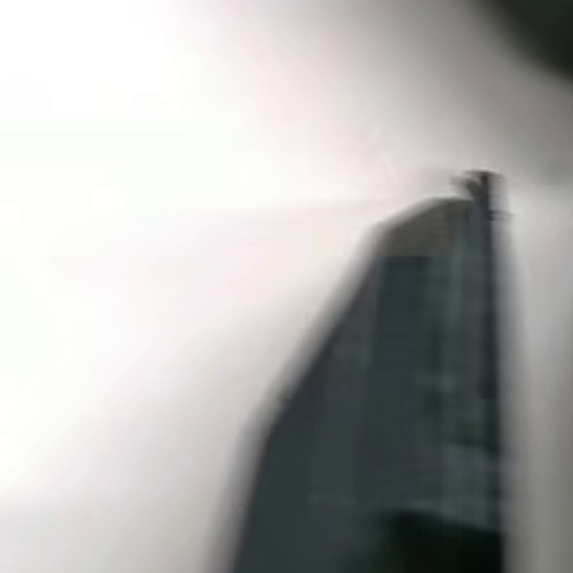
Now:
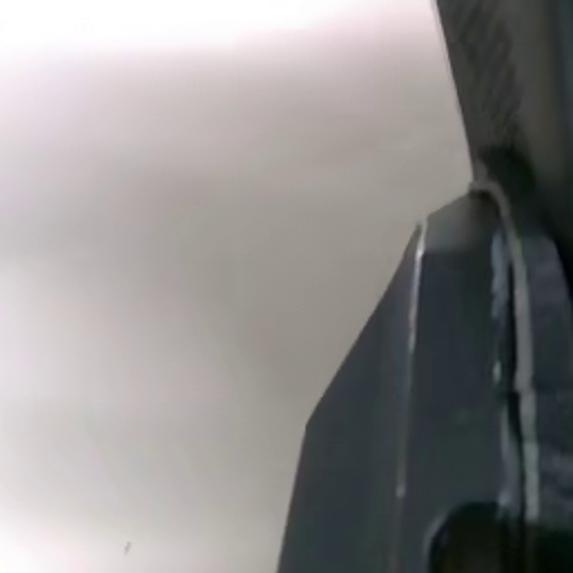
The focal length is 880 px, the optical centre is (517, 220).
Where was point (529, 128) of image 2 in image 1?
moved
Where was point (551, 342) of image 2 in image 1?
on the gripper
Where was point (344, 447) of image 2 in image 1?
on the gripper
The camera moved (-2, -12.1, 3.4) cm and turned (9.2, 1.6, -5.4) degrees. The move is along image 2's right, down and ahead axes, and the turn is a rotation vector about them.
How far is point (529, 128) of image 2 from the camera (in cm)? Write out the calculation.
Match in image 1: it moved, so can't triangulate
Depth ~ 7.7 cm
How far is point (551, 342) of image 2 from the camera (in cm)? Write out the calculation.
Match in image 1: it moves with the camera, so can't triangulate
Depth ~ 6.4 cm
